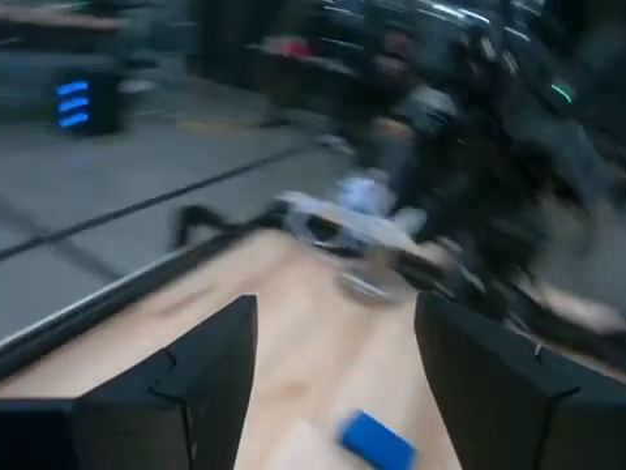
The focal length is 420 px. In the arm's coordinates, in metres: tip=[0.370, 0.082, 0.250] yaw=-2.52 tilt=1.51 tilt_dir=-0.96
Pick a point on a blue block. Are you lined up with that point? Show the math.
Blue block: pixel (369, 439)
Going straight down, the gripper lands: below the image
Gap right in the image ≈ 0.095 m
Gap up in the image ≈ 0.179 m
Image right, in the arm's axes = (cos(yaw), sin(yaw)) = (cos(-2.52), sin(-2.52)) = (-0.813, -0.582)
Image up, in the arm's axes = (-sin(yaw), cos(yaw)) = (0.582, -0.813)
Move = gap right × image right + gap up × image up = 0.095 × (-0.813, -0.582) + 0.179 × (0.582, -0.813) = (0.027, -0.201) m
Target = tip + move = (0.370, 0.082) + (0.027, -0.201) = (0.397, -0.119) m
Distance to move = √(0.027² + (-0.201)²) = 0.203 m
Lined up (within 0.02 m)? 0.203 ≥ 0.02, so no
